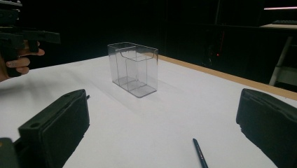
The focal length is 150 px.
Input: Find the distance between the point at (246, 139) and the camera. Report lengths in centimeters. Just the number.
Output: 23.1
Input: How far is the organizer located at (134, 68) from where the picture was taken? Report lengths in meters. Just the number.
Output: 0.319
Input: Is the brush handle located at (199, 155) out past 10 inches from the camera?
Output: no
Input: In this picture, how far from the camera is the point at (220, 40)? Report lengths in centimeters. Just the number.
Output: 186.2
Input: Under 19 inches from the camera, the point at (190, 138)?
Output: yes
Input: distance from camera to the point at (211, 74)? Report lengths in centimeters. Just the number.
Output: 47.2
